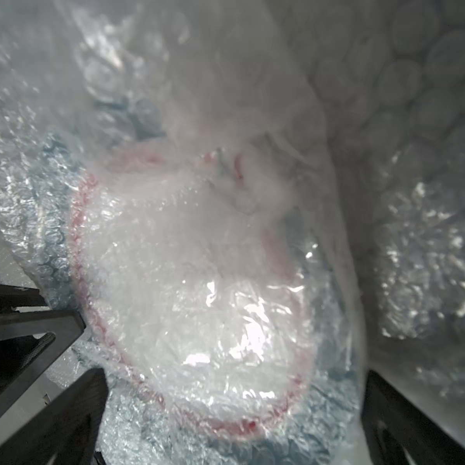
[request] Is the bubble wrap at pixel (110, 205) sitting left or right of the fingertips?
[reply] left
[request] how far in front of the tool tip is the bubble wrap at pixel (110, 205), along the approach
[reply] approximately 5.9 centimeters
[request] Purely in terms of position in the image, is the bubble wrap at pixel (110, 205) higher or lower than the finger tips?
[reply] higher
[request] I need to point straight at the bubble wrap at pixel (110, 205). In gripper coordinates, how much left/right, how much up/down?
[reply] 6.5 centimeters to the left; 4.1 centimeters up
